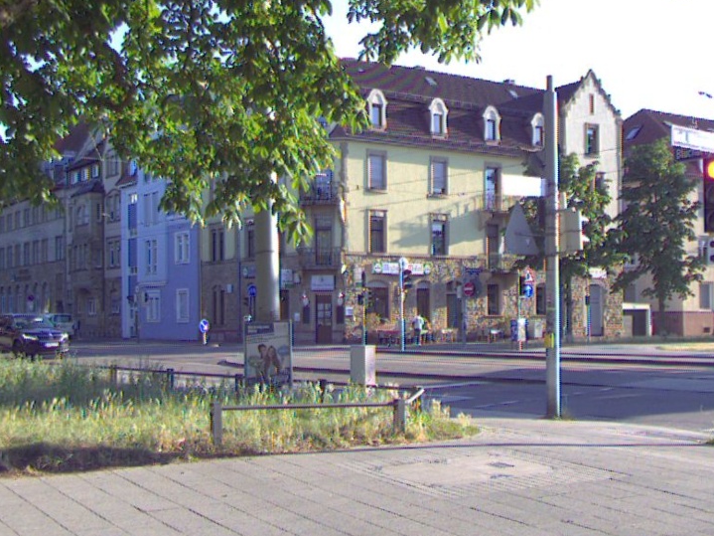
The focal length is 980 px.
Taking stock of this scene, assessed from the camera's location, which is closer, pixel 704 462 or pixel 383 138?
pixel 704 462

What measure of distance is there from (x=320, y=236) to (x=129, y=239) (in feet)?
77.4

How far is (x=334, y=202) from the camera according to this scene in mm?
54962

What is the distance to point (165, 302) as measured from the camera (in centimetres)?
6917

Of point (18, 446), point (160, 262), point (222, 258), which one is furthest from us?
point (160, 262)

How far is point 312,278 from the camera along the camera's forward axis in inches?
2191

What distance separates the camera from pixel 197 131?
11.8m

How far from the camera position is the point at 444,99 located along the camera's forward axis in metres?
61.9

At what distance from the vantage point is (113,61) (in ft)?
36.2

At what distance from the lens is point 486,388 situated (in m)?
18.4

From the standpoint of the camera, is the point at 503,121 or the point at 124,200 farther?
the point at 124,200

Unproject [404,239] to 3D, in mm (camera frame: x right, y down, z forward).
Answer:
(2761, -1640, 58246)

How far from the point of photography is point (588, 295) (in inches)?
2636

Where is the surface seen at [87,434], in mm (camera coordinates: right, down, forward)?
(-2361, 1399, 8449)

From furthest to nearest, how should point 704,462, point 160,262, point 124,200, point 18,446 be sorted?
point 124,200 > point 160,262 > point 704,462 > point 18,446

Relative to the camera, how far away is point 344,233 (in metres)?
55.9

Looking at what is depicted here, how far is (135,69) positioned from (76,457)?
581 cm

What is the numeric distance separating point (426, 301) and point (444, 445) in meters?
50.3

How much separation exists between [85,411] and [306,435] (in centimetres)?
275

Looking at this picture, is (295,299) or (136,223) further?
(136,223)

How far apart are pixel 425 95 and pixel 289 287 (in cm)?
1402

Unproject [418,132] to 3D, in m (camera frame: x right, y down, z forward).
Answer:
(3.65, -7.72, 58.96)

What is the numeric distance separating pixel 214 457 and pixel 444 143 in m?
53.2
